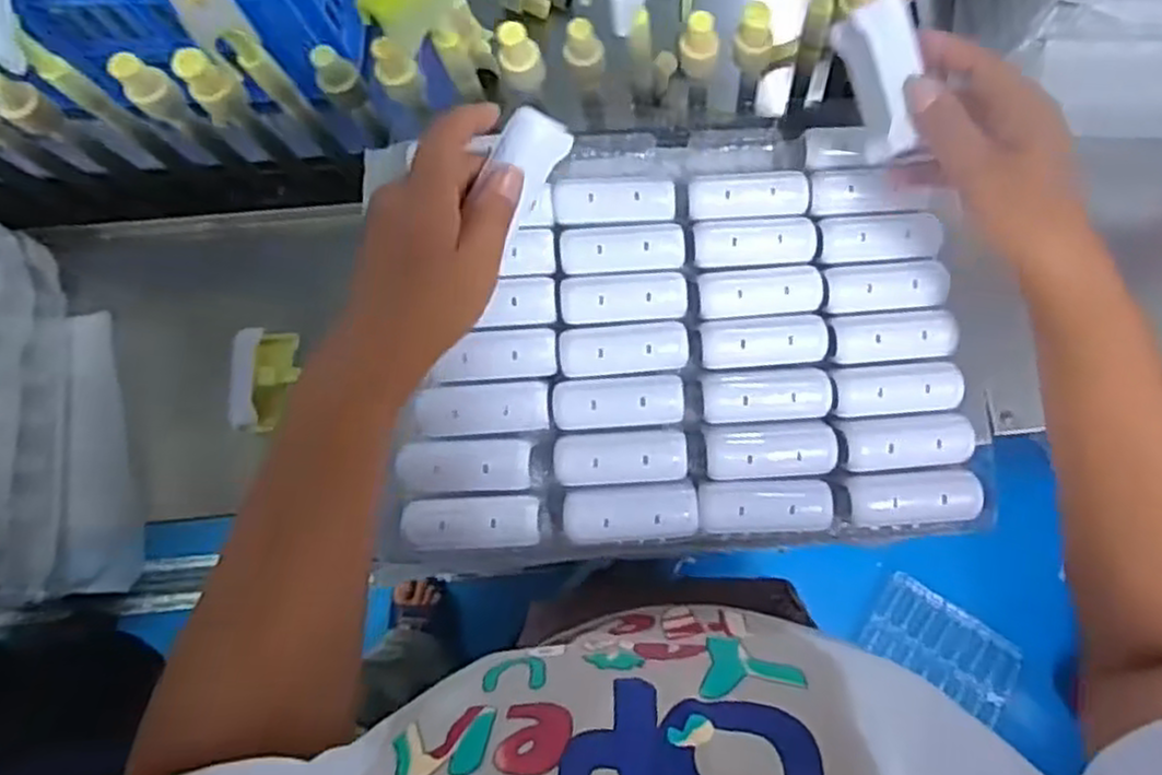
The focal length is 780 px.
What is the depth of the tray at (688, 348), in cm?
48.6
